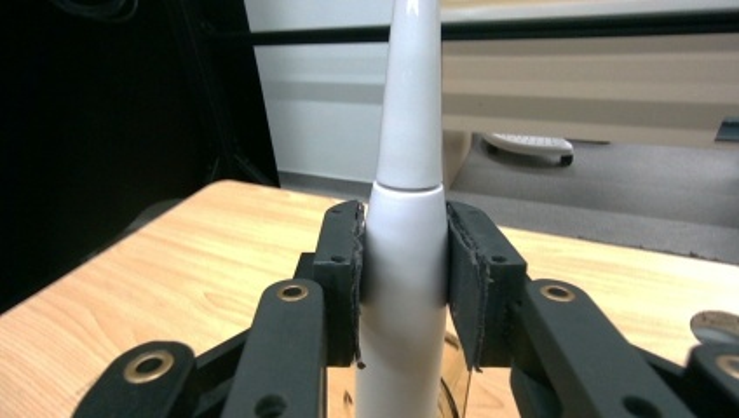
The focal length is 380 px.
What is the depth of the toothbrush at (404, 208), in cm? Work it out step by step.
True size ≈ 1.8 cm
Endpoints: (370, 207), (444, 211)
Apparent size = sqrt((444 - 370)^2 + (211 - 207)^2) = 74 px
Depth = focal length * true size / apparent size = 380 * 1.8 / 74 = 9.2 cm
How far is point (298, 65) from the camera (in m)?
1.42
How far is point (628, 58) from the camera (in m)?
0.99
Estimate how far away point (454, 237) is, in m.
0.09
